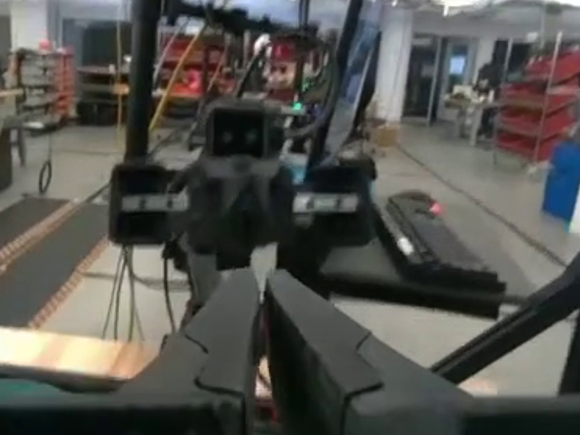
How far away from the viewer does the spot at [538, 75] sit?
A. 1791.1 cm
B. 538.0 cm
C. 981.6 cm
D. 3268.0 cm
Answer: B
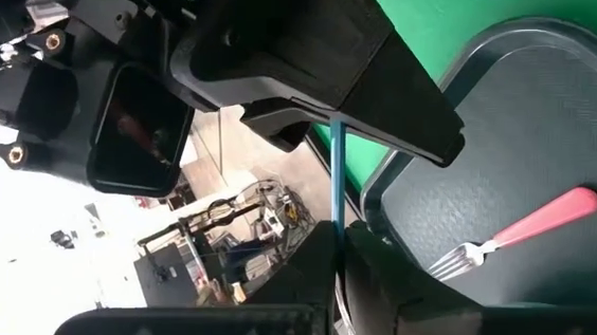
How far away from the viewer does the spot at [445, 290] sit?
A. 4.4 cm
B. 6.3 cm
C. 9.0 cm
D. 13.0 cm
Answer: B
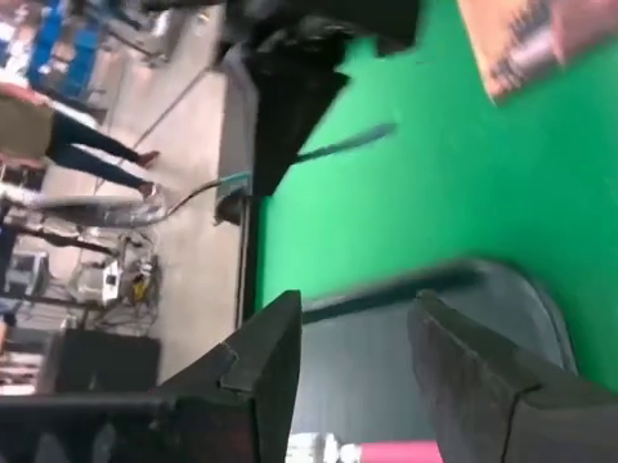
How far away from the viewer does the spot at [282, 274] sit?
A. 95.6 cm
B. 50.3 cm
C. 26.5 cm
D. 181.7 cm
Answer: B
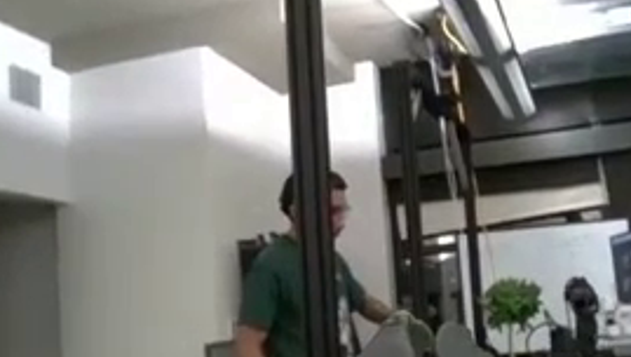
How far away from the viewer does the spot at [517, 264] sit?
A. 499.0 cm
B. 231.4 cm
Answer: A
